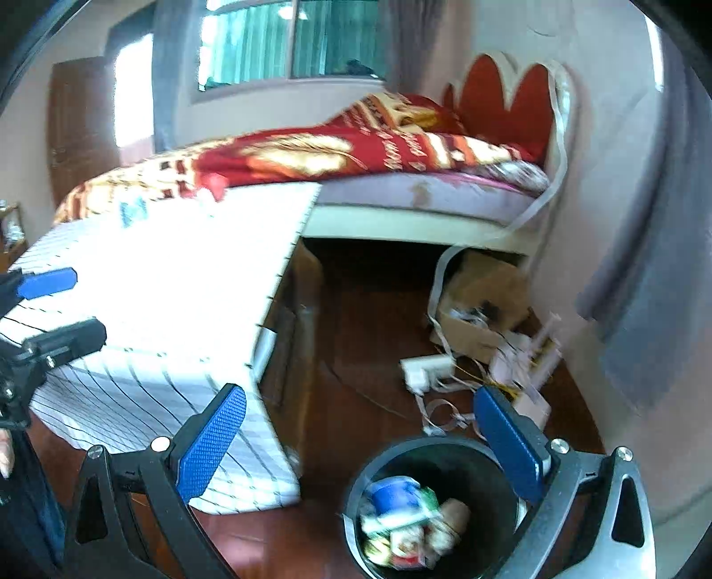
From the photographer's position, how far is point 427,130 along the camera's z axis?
1.124 meters

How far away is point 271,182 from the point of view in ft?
1.978

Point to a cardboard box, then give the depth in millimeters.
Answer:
(485, 307), 873 millimeters

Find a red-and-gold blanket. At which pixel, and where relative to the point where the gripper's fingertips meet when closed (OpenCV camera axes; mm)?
(312,154), offset (-117, -419, 469)

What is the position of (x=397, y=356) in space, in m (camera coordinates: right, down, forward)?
(0.111, 0.141, 0.771)

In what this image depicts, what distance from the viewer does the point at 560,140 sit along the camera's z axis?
1.763 ft

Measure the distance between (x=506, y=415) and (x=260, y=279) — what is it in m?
0.245

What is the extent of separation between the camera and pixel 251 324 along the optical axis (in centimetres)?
21.0

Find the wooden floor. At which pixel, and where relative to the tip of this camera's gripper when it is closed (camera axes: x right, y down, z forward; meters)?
[365, 339], offset (0.020, 0.058, 0.693)

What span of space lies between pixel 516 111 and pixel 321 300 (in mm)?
1054

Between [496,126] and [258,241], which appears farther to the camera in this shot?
[496,126]

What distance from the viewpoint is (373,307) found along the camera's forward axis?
3.083ft

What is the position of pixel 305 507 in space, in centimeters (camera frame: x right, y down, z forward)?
(-10.6, 39.7, 43.1)

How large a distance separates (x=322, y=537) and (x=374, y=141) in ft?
2.969

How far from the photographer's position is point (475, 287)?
0.896 meters

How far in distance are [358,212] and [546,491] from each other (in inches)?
28.64

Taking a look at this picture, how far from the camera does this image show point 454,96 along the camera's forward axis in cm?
128.5

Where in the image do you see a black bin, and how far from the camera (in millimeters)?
(467, 459), 337 millimeters

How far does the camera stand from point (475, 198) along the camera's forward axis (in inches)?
26.40

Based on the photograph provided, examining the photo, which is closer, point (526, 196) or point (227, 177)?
point (227, 177)

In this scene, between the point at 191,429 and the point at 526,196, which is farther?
the point at 526,196
